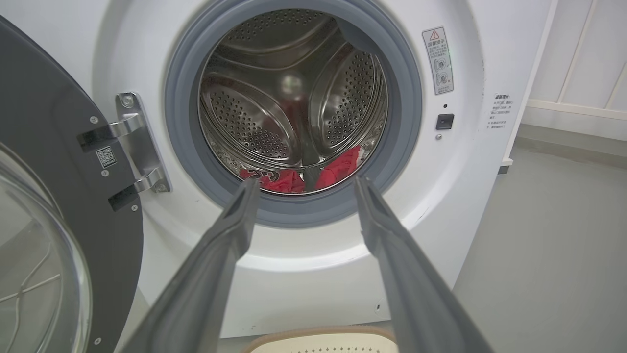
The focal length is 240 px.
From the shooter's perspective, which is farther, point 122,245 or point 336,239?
point 336,239

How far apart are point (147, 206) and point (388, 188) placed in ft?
1.198

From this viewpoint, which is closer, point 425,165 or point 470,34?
point 470,34

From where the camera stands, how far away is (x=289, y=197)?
467mm

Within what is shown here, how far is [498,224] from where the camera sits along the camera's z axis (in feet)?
2.691

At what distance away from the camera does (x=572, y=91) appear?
4.173ft

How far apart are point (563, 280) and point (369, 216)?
89.3 centimetres

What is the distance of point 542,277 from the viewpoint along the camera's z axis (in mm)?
628

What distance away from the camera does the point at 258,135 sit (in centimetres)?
73.5

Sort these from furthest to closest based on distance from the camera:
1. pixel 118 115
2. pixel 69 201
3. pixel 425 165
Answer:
pixel 425 165 → pixel 118 115 → pixel 69 201

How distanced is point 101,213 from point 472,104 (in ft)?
1.548

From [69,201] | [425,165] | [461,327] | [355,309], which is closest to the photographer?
[461,327]

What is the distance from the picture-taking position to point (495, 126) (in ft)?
1.081

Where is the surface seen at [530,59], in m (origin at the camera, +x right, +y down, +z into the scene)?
(0.275, -0.139, 0.290)

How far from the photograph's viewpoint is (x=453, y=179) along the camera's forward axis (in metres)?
0.367

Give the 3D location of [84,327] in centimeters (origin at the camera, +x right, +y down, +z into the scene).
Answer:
(-17.8, 12.3, 17.8)

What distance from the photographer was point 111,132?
0.882ft

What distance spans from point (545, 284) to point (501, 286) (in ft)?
0.393

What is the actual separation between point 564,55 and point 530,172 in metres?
0.744

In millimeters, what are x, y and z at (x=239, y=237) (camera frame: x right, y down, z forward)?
(-26, 24, 85)

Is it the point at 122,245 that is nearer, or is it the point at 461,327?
the point at 461,327

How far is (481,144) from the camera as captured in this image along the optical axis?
0.341m

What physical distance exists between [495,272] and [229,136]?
85.4 centimetres
